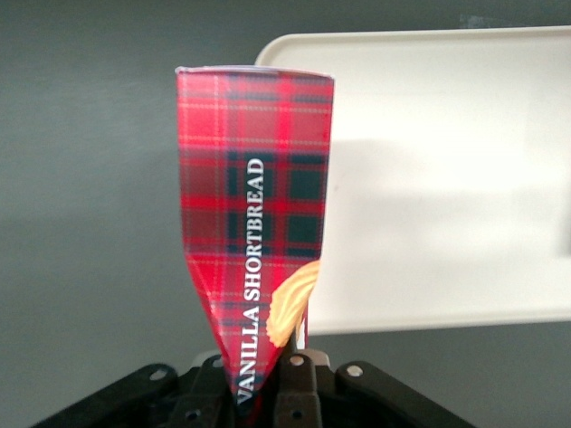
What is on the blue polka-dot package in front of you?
The package is not blue with polka dots; it is red plaid, with white lettering and a picture of a biscuit on it.
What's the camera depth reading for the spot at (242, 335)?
9.5 centimeters, roughly.
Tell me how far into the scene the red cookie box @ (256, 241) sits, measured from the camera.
I'd say 9.2 centimeters.
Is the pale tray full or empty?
The part of the tray that is in view looks empty.
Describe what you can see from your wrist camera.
A red plaid package labelled vanilla shortbread is at the black gripper, at the bottom of the view. Behind it to the right is a pale, cream-coloured tray with rounded corners, on a plain dark grey surface.
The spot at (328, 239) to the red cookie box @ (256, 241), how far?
Just about 24.2 centimeters.
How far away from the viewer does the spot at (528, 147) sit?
I'd estimate 31.9 centimeters.
